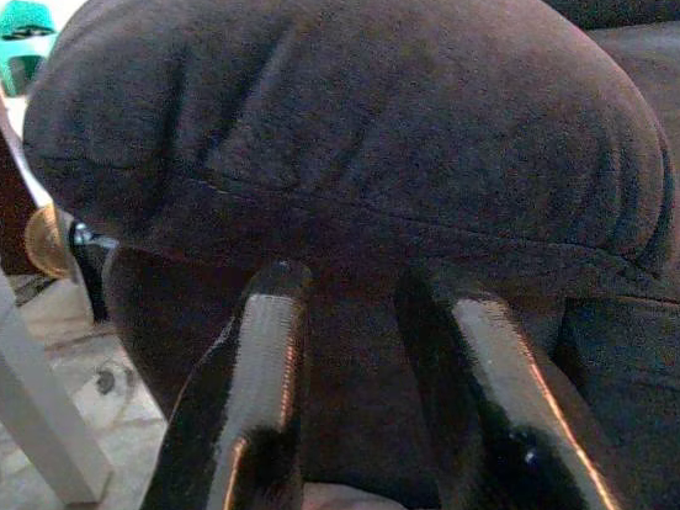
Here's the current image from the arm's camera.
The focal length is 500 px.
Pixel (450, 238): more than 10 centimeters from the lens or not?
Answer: Yes.
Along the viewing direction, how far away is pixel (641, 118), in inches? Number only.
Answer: 6.8
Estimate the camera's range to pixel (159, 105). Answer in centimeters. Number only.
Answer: 14.1
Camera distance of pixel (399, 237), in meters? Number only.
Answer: 0.162
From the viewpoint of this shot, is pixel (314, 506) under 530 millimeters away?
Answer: Yes.
